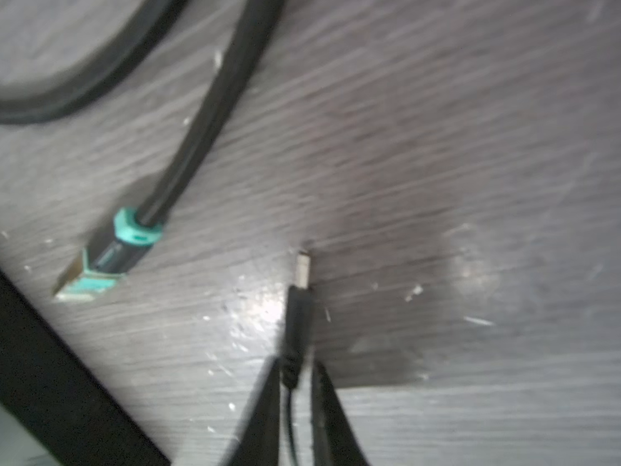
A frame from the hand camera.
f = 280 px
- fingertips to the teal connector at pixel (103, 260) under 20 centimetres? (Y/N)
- Y
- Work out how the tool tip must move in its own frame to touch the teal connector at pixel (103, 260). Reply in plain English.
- The TCP reaches the teal connector at pixel (103, 260) after a tool-frame translation of 5.6 centimetres left, 4.1 centimetres up and 0.6 centimetres forward.
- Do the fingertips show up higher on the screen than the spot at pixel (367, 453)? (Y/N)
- Y.
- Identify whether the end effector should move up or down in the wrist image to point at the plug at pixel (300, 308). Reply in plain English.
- To point right at the plug at pixel (300, 308), the image-frame shift for the gripper is up.
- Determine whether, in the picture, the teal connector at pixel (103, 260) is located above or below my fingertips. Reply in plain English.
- In the picture, the teal connector at pixel (103, 260) is above the fingertips.
